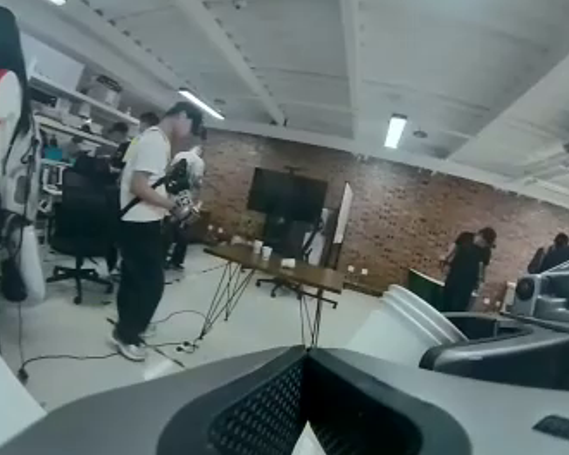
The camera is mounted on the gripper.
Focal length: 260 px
Q1. Who is nearer to the camera, the spot at pixel (195, 116) or the spot at pixel (356, 202)?
A1. the spot at pixel (195, 116)

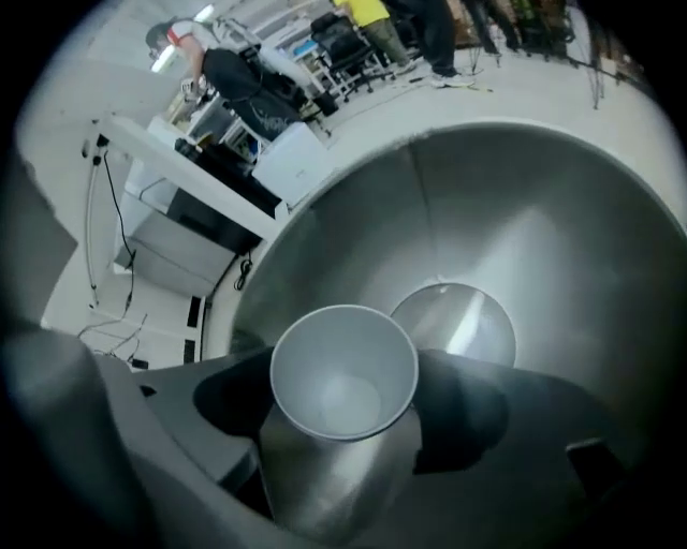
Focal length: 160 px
Q2. Who is nearer to the camera, the spot at pixel (295, 168) or the spot at pixel (353, 141)?
A2. the spot at pixel (295, 168)

